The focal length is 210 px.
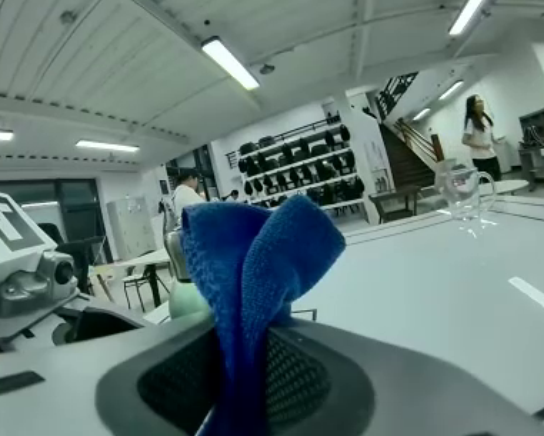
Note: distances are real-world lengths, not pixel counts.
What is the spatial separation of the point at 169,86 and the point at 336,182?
287.0cm

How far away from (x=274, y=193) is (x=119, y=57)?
2955 mm

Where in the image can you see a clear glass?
[463, 190]

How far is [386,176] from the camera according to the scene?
5181mm

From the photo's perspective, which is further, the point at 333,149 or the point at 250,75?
the point at 333,149

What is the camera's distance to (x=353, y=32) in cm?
224.6

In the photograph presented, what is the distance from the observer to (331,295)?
0.856ft

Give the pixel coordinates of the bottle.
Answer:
(183, 302)

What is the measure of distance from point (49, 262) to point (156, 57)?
2.753 m

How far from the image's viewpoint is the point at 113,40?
4.436 ft

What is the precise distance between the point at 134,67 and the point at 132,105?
0.832m

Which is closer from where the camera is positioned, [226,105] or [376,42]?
[376,42]

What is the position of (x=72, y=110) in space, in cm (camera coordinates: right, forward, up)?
(-271.3, 201.1, 147.5)

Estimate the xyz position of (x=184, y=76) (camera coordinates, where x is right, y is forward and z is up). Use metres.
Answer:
(-1.112, 2.363, 1.875)

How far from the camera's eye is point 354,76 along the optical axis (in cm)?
323.5

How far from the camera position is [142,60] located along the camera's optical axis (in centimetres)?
179.3

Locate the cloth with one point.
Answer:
(250, 275)

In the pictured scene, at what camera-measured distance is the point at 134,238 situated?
431.7cm

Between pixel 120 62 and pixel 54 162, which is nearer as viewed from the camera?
pixel 120 62

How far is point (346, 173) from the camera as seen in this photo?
3332 millimetres
